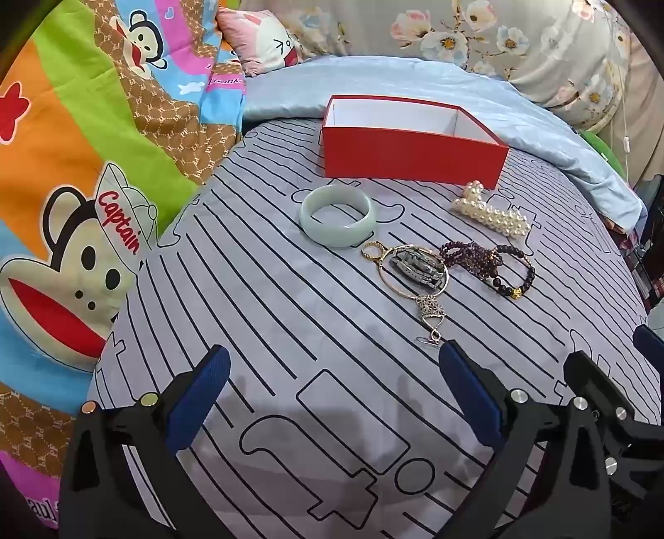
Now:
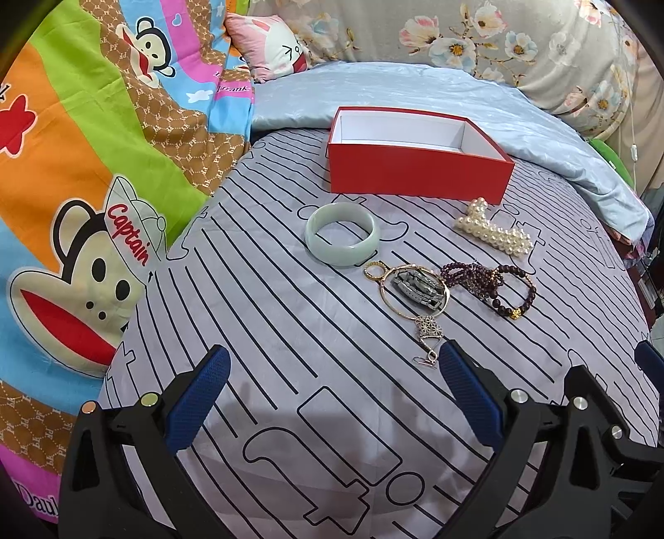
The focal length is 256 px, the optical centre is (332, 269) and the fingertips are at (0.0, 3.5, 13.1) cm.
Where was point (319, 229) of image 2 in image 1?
[313, 212]
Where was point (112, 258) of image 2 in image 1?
[102, 246]
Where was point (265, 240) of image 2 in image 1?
[259, 224]
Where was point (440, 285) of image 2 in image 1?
[439, 264]
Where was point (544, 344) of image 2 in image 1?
[546, 324]
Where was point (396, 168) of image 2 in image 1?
[391, 151]
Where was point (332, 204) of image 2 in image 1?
[326, 186]
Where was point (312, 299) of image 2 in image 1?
[309, 280]
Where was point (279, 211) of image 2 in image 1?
[273, 196]
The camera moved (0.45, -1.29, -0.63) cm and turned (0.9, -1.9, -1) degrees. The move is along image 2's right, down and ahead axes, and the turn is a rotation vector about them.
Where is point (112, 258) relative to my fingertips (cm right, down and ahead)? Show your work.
In image 1: (102, 246)
Lens distortion: too large to triangulate
Estimated depth ≈ 20.6 cm
Right of the camera ≈ -24.4 cm
Down from the camera ≈ -1.2 cm
From the fingertips = (right, down, depth) − fingertips = (-24.4, -1.2, 20.6) − (0.0, 3.5, 13.1) = (-24.4, -4.7, 7.5) cm
Would the fingertips close on that exact spot? no
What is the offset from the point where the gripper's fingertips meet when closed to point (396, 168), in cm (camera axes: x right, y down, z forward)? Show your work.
In image 1: (391, 151)
Lens distortion: too large to triangulate
Estimated depth ≈ 26.8 cm
Right of the camera ≈ 7.4 cm
Down from the camera ≈ -11.4 cm
From the fingertips = (right, down, depth) − fingertips = (7.4, -11.4, 26.8) − (0.0, 3.5, 13.1) = (7.4, -14.9, 13.7) cm
Would the fingertips close on that exact spot? no
